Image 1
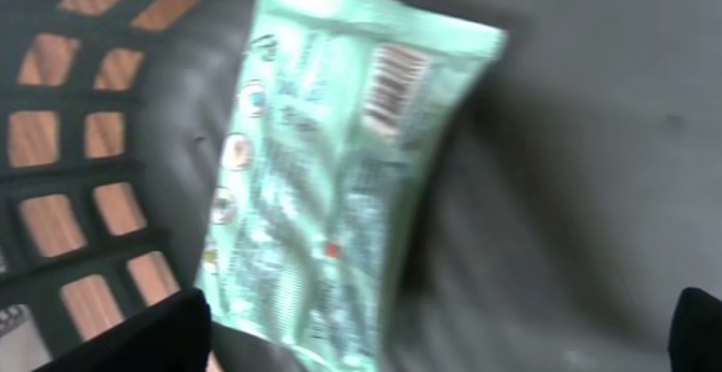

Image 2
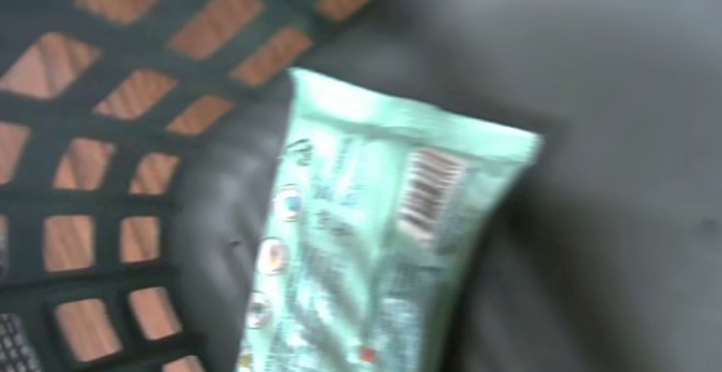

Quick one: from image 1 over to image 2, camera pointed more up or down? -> Up.
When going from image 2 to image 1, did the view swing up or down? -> Down.
